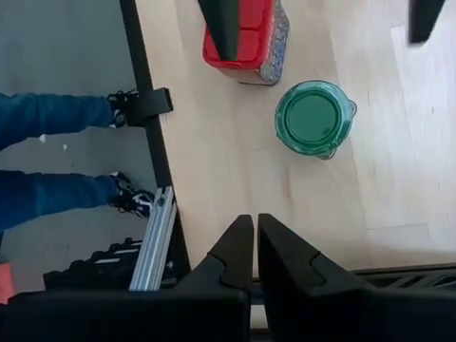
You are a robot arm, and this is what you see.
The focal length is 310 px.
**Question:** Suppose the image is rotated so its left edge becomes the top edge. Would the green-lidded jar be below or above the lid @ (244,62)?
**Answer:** Below.

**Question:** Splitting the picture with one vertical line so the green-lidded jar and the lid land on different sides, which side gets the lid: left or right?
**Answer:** Left.

